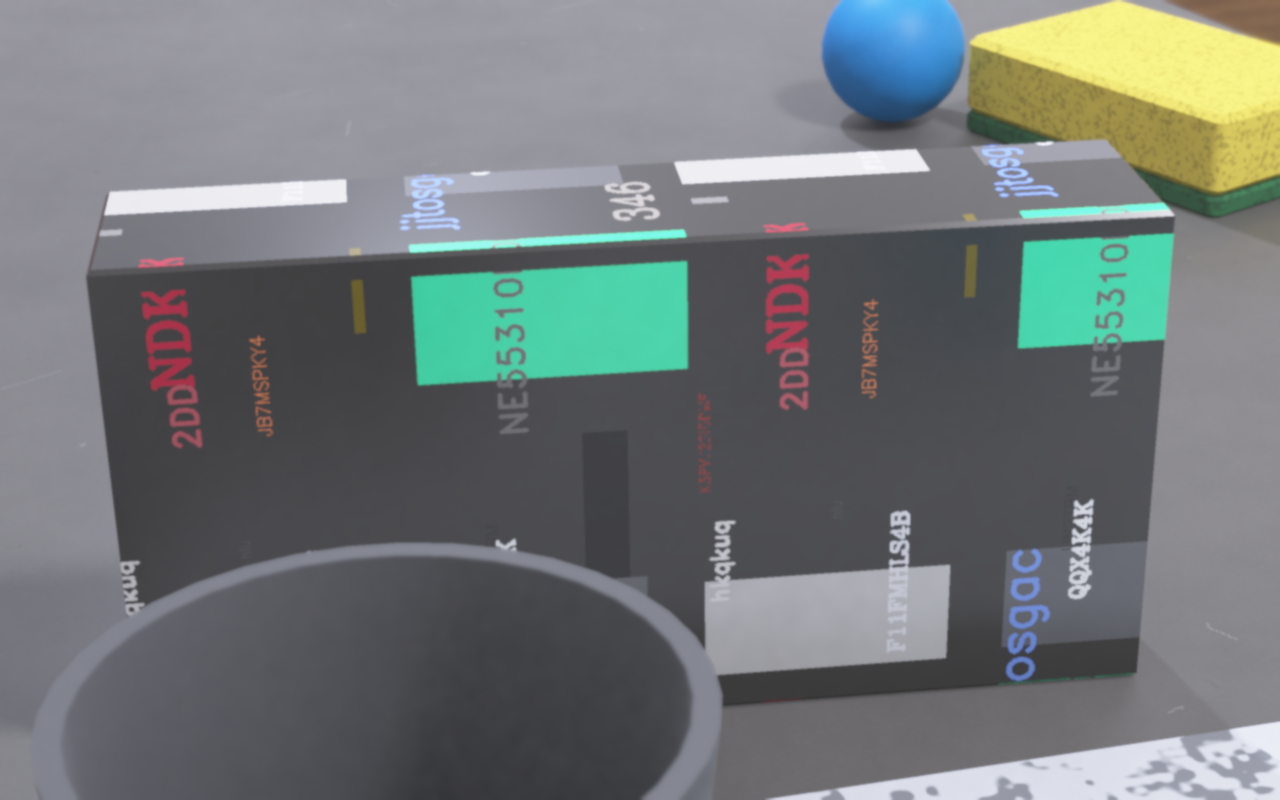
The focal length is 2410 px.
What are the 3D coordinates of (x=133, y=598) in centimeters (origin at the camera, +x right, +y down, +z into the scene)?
(-8.6, 3.4, 40.7)

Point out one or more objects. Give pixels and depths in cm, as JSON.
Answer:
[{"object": "sponge", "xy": [1139, 99], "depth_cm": 65.7}]

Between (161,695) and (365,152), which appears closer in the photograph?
(161,695)

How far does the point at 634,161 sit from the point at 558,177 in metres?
0.281

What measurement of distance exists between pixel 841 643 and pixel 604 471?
5.6cm

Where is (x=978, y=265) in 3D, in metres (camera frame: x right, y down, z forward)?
(0.056, -0.022, 0.399)

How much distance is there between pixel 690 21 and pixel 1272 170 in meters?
0.243

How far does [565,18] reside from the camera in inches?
32.86

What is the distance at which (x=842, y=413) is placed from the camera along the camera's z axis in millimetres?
408

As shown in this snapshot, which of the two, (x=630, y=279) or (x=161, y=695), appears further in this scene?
(x=630, y=279)

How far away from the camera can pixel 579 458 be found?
0.405m

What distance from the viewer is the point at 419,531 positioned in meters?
0.408

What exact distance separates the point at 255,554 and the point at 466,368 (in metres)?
0.049

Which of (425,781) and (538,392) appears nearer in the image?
(425,781)

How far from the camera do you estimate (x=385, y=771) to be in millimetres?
283

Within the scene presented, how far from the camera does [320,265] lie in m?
0.386

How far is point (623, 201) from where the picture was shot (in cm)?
40.7

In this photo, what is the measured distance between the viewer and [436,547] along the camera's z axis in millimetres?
276
